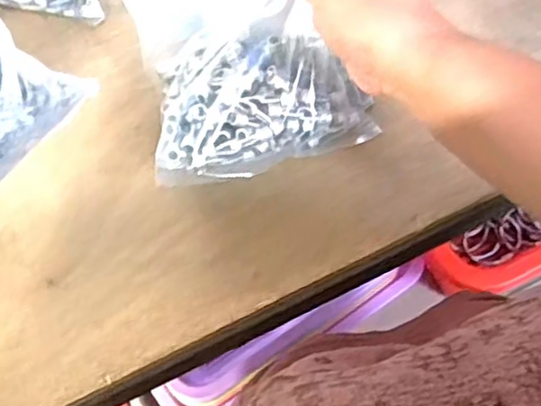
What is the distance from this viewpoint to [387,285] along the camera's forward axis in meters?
0.68

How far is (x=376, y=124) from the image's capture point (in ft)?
1.36

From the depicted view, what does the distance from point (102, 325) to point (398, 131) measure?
205 millimetres

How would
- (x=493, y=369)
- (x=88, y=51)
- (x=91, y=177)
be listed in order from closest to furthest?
(x=493, y=369), (x=91, y=177), (x=88, y=51)

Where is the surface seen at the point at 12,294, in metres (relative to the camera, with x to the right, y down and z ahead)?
(-0.140, 0.050, 0.368)

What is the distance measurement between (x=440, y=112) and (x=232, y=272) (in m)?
0.14

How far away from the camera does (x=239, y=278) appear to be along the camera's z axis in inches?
14.42

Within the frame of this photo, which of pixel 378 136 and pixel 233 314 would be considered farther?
pixel 378 136

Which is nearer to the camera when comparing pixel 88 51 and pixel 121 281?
pixel 121 281

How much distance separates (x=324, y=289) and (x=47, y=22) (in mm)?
270

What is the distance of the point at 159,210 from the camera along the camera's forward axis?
39.1cm

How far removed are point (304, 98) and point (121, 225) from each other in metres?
0.13

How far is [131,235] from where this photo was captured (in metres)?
0.39

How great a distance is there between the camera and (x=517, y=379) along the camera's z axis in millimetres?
184

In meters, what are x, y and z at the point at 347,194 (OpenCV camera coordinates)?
(0.045, -0.005, 0.389)

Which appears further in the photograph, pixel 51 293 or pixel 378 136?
pixel 378 136

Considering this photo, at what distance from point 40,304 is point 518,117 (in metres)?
0.26

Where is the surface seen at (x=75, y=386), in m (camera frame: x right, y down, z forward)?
(-0.099, 0.093, 0.345)

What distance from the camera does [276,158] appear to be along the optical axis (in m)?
0.39

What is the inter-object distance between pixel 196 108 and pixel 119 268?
100mm

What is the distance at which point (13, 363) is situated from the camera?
0.35 m

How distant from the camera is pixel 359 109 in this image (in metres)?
0.41

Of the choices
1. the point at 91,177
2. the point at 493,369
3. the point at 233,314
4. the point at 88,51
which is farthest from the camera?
the point at 88,51
